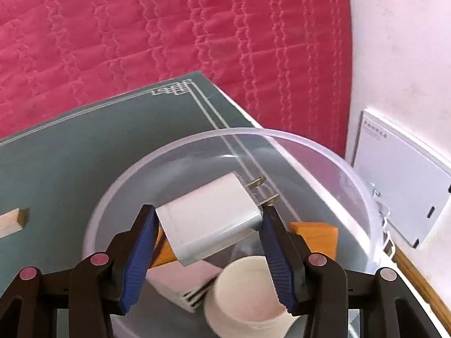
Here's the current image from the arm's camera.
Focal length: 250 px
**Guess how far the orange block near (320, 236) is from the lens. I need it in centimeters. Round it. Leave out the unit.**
16

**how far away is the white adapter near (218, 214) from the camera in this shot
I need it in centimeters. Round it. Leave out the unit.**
11

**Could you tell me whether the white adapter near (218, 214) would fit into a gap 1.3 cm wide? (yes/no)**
No.

